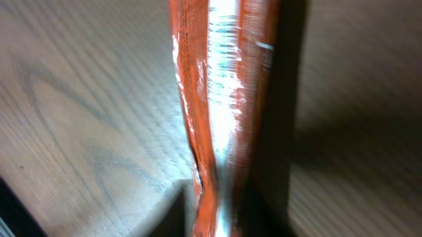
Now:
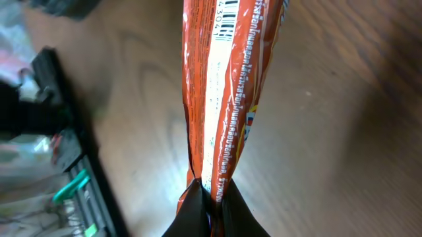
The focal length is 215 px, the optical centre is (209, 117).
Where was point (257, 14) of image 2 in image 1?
moved
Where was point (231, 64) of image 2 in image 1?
moved
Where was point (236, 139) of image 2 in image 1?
moved
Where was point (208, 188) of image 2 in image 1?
moved
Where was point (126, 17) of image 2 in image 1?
out of view
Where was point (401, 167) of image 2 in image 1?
out of view
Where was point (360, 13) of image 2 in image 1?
out of view
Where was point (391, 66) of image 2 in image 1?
out of view
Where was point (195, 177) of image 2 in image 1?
on the gripper
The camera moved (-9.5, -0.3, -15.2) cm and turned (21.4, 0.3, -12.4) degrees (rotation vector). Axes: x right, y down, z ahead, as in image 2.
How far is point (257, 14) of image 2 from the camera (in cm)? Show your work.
Same point in image 1: it moved, so can't triangulate
Estimated depth ≈ 6.6 cm
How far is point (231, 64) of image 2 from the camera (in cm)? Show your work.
Same point in image 1: it moved, so can't triangulate
Estimated depth ≈ 7.2 cm
